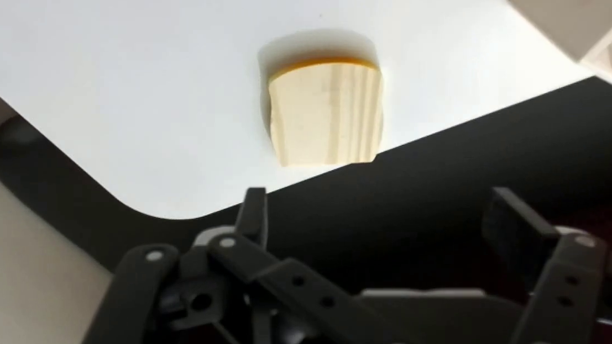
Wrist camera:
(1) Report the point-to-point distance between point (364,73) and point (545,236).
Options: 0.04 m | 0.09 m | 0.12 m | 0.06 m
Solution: 0.12 m
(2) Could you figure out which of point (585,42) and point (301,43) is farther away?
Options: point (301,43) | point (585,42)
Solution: point (301,43)
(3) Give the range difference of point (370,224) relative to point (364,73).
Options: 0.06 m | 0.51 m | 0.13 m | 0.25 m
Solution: 0.51 m
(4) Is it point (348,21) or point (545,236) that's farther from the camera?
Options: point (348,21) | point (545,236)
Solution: point (348,21)
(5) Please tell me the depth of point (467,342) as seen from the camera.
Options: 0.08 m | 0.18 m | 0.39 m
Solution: 0.08 m
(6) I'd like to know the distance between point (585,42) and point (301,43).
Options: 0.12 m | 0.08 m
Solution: 0.12 m
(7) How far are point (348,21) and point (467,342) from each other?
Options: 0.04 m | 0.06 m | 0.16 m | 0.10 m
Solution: 0.16 m
